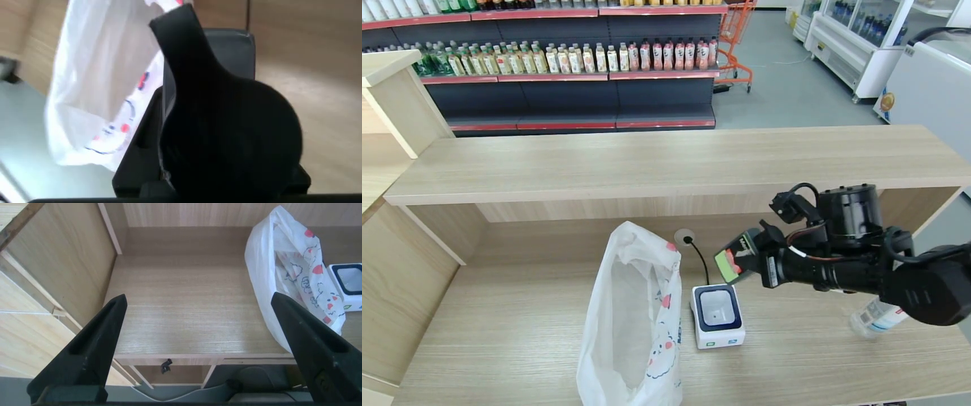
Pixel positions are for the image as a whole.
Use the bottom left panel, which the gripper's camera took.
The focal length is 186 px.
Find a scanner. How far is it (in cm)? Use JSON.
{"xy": [351, 282], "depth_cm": 45.5}
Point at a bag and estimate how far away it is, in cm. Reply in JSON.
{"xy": [288, 276], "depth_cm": 52.9}
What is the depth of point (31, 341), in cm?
45.2
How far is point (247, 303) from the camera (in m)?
0.491
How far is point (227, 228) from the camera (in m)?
0.658
